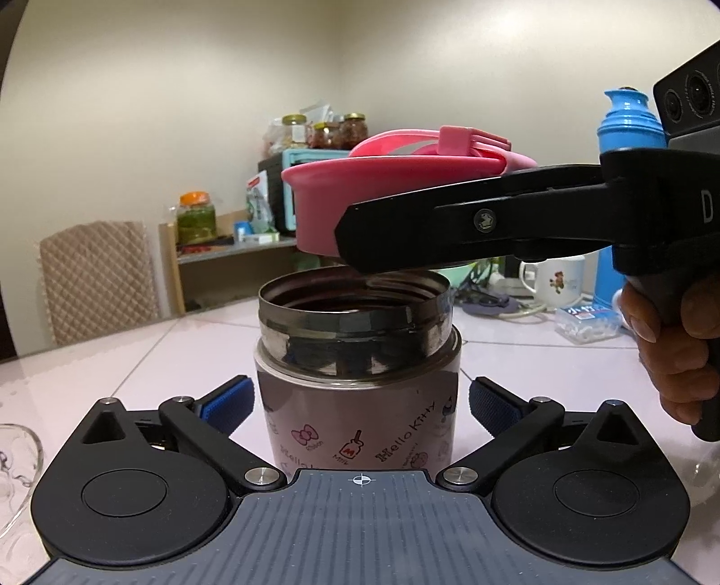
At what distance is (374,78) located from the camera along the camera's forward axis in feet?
4.00

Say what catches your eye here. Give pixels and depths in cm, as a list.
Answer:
- flask (358,360): 9.5 cm

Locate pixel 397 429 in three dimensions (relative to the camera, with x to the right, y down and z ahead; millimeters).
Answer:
(12, 43, 101)

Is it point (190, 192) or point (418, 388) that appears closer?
point (418, 388)

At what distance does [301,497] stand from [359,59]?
64.58 inches

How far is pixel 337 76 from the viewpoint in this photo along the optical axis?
136.9cm

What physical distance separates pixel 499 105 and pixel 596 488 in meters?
1.11

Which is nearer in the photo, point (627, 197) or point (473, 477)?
point (627, 197)

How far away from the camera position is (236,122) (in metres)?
1.15

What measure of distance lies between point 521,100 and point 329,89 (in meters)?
0.92

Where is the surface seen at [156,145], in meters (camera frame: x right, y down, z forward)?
(-0.746, -0.556, 0.981)

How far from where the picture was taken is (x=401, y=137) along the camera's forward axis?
0.11 m

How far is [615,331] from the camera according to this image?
0.33 meters

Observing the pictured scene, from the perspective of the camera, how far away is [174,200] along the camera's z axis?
106.2cm

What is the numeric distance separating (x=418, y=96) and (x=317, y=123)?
1.287ft

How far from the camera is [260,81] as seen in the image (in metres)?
1.17

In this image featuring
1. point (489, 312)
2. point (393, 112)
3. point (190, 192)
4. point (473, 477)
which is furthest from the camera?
point (393, 112)

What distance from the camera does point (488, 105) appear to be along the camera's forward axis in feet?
2.93
